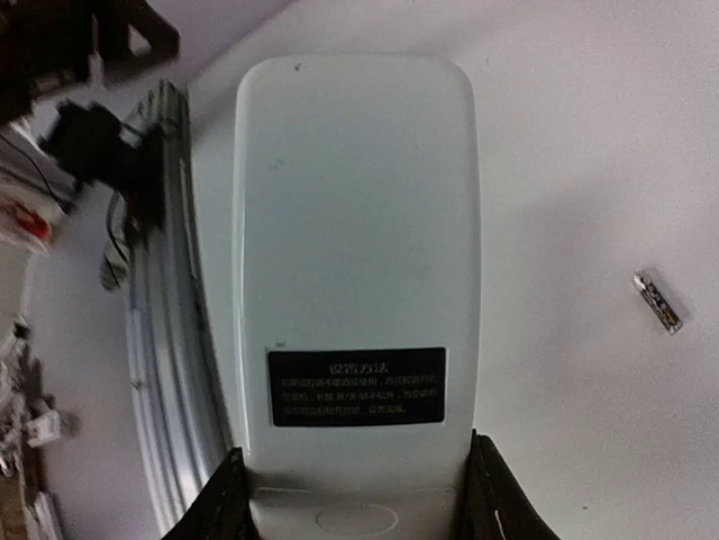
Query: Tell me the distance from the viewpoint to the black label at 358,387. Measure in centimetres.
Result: 7.7cm.
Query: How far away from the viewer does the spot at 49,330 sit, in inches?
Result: 20.0in.
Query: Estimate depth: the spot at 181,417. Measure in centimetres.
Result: 30.5cm.
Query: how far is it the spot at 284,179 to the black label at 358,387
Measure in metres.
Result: 0.045m.
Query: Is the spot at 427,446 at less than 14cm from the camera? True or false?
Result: True.
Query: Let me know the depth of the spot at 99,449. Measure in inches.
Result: 13.9in.
